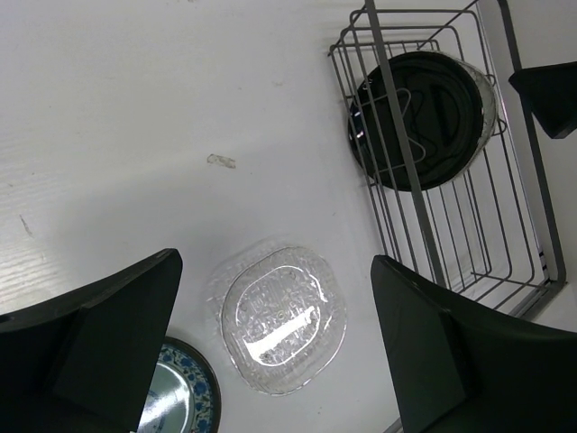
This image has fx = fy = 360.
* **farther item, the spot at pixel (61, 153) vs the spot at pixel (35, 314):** The spot at pixel (61, 153).
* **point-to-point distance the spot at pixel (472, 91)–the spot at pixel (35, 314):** 38.5 cm.
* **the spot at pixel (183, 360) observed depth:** 32.0 cm.
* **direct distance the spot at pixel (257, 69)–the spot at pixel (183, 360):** 30.4 cm.
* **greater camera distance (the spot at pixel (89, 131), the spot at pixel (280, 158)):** The spot at pixel (280, 158).
